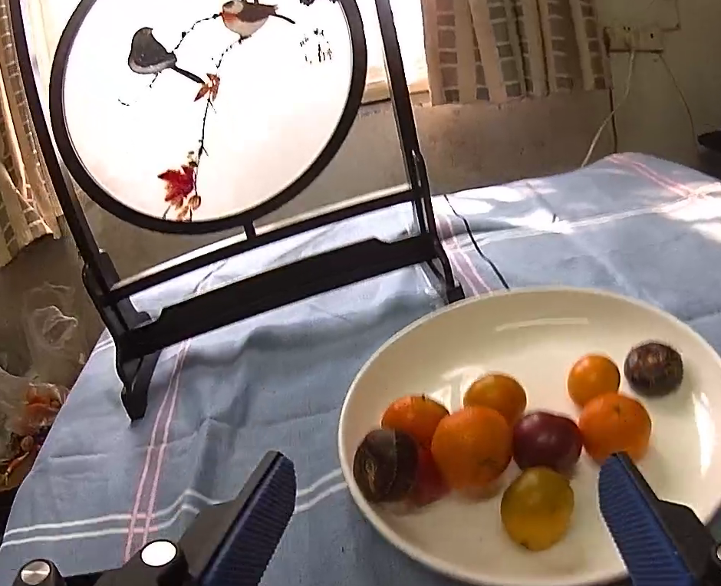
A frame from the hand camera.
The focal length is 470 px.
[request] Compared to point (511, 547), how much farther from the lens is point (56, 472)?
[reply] Roughly 15.2cm.
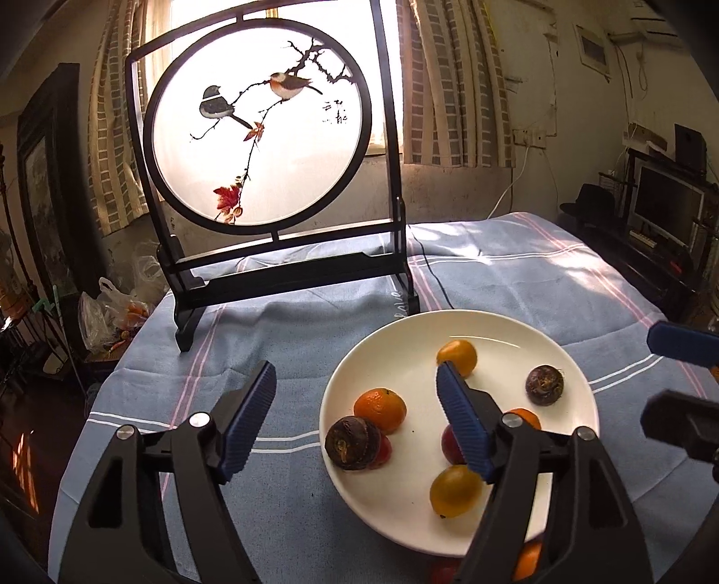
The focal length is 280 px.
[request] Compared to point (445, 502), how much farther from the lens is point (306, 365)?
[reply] Roughly 17.2cm.
